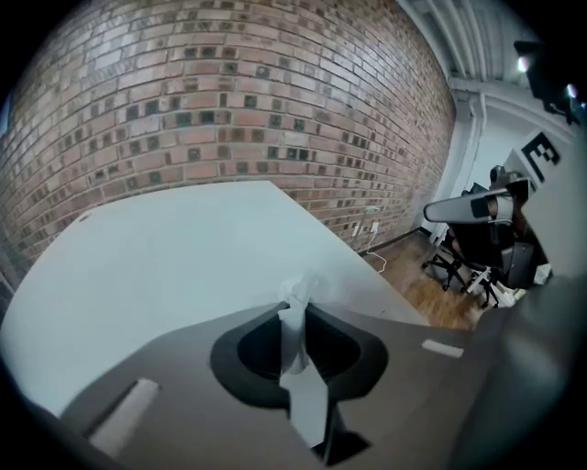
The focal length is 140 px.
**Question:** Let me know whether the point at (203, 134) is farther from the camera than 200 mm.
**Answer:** Yes

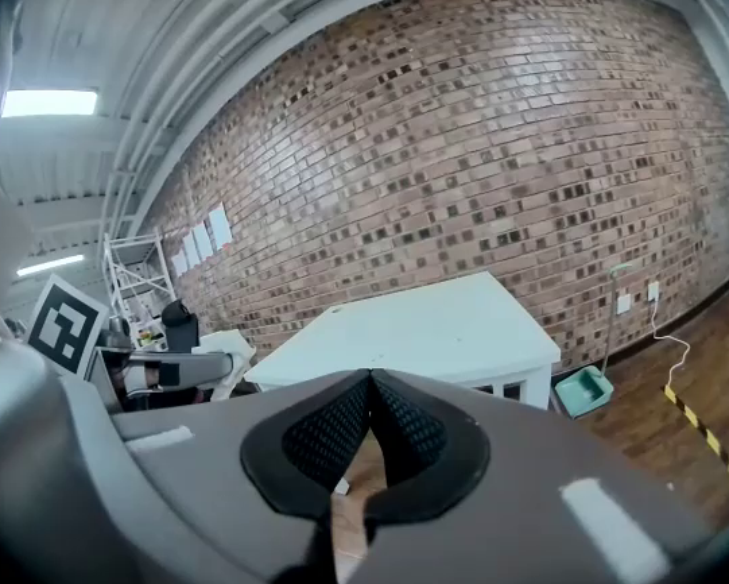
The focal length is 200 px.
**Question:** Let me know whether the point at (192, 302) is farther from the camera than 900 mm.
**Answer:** Yes

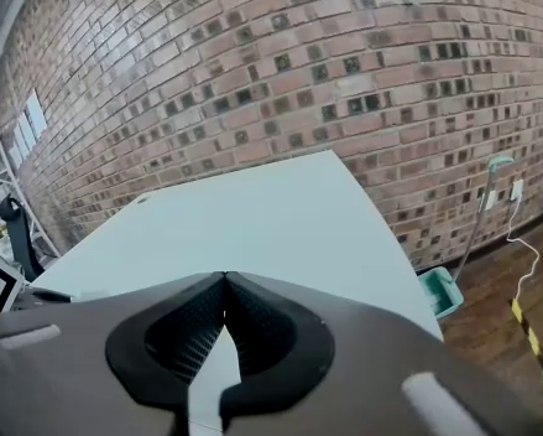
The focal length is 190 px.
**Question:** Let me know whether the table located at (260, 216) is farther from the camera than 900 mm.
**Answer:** No

